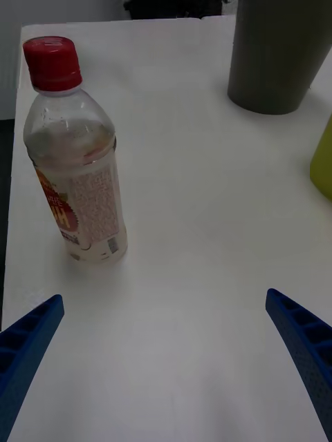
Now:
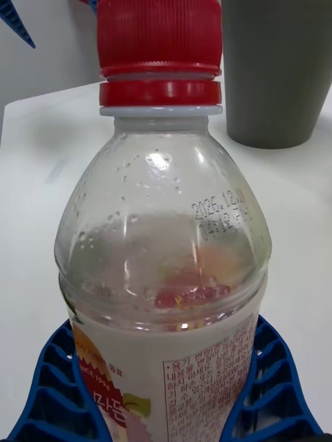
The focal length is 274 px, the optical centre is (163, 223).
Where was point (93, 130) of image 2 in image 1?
[110, 69]
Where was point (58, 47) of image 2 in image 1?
out of view
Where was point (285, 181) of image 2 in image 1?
[266, 142]
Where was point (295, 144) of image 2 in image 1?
[284, 113]
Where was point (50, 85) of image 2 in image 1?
[68, 13]
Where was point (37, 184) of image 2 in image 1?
hidden
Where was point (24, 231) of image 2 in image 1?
hidden
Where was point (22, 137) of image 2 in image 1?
hidden
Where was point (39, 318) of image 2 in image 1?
hidden
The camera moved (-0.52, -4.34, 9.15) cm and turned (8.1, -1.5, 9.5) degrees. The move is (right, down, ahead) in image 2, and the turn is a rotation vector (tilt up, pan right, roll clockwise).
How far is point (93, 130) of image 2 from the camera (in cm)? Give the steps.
Match in image 1: (110, 69)
Lens distortion: small
With the camera's turn undone = (110, 69) rotated by (-8.1, 1.5, -9.5) degrees = (101, 126)
Shift in x = 101 - 93 = 8 px, too small to triangulate
Depth by eye: about 59.6 cm
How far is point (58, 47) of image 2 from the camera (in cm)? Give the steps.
Match in image 1: out of view, so can't triangulate
Depth by eye: about 120.4 cm
